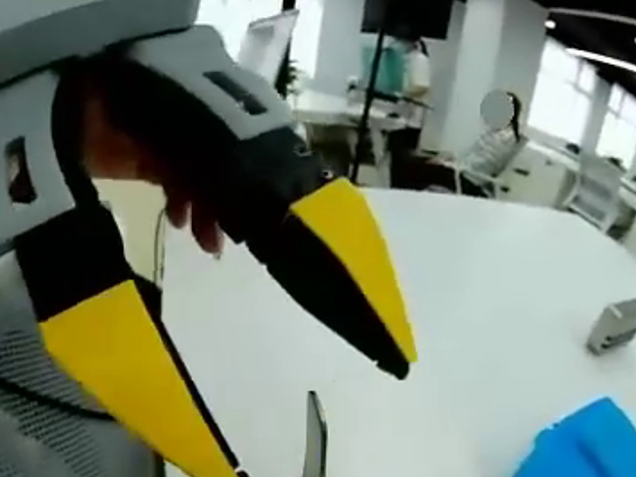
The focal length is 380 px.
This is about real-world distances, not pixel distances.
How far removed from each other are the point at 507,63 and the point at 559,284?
3891 millimetres

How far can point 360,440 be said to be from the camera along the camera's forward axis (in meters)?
0.251

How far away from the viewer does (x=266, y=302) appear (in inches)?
15.45

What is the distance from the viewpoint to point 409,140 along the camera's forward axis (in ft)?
7.929

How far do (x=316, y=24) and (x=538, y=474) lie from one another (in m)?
4.570

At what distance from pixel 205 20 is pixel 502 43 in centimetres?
303.6

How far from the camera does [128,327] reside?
0.071m

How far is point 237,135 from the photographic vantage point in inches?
3.78

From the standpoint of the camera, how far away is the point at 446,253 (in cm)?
56.3

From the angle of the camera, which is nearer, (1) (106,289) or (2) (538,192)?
(1) (106,289)

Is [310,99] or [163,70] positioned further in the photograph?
[310,99]

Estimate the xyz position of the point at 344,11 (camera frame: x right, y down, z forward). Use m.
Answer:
(0.314, -2.704, 3.883)

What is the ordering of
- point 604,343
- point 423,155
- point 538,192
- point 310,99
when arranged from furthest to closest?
point 538,192 > point 310,99 > point 423,155 > point 604,343

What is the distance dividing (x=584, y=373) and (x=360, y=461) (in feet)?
1.009

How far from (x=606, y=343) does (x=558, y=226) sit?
54.8cm

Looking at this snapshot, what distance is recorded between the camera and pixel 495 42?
3.261 metres

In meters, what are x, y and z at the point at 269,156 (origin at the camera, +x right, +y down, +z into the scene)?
(-0.012, -0.022, 0.098)

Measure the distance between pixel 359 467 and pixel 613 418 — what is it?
234mm

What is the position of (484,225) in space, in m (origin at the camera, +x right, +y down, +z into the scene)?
(0.332, -0.039, 0.713)

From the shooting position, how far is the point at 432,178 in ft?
7.432

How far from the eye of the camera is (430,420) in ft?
0.896

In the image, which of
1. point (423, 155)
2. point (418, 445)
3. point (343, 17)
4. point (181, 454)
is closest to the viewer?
point (181, 454)

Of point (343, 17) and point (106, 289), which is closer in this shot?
point (106, 289)
